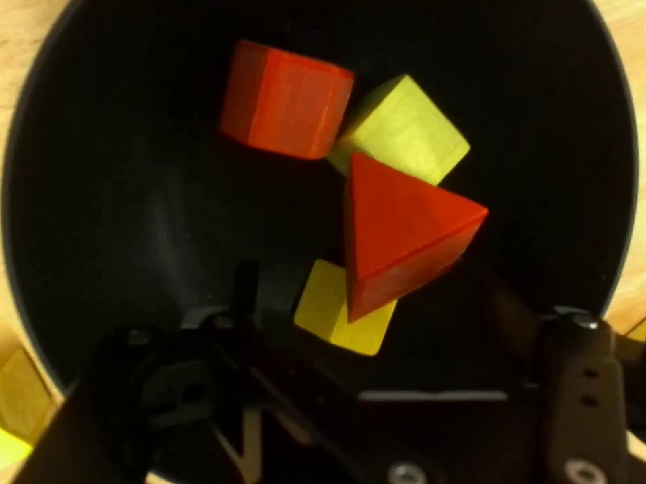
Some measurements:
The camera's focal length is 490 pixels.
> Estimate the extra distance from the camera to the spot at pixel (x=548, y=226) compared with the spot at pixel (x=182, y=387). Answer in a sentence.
In this image, the spot at pixel (x=548, y=226) is behind the spot at pixel (x=182, y=387) by roughly 5.5 centimetres.
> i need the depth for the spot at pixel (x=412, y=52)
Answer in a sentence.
The camera sees the spot at pixel (x=412, y=52) at a depth of 17.8 centimetres.
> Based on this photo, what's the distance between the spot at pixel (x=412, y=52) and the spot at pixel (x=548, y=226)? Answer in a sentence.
The direct distance between the spot at pixel (x=412, y=52) and the spot at pixel (x=548, y=226) works out to 7.6 centimetres.
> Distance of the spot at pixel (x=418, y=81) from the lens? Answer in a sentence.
The range from the camera to the spot at pixel (x=418, y=81) is 18.3 centimetres.
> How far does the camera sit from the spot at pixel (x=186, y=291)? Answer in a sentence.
The spot at pixel (x=186, y=291) appears at a camera distance of 18.5 centimetres.
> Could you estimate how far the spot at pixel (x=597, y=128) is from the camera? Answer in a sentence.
In this image, the depth of the spot at pixel (x=597, y=128) is roughly 14.8 centimetres.
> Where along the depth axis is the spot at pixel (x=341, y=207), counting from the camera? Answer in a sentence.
The z-distance from the camera to the spot at pixel (x=341, y=207) is 19.5 centimetres.
